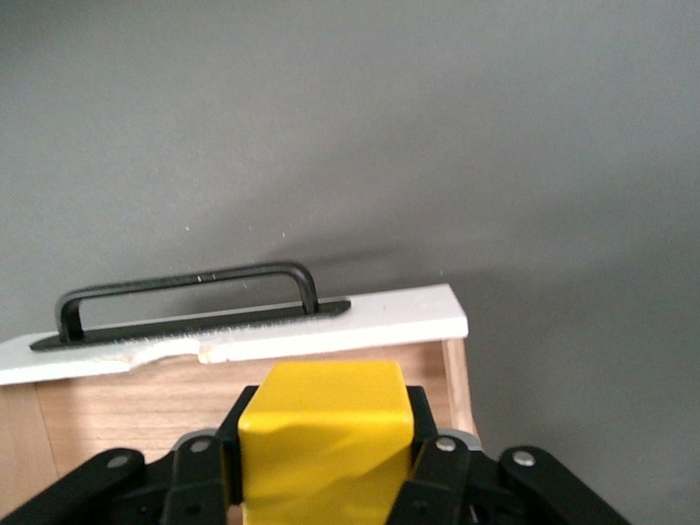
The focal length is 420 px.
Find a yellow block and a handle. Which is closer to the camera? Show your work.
Yellow block: pixel (326, 427), depth ≈ 11.5 cm
Handle: pixel (69, 323), depth ≈ 26.5 cm
Comparison: 11.5 < 26.5
Closer: yellow block
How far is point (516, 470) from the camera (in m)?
0.10
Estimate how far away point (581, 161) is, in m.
0.36
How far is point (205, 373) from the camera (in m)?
0.29
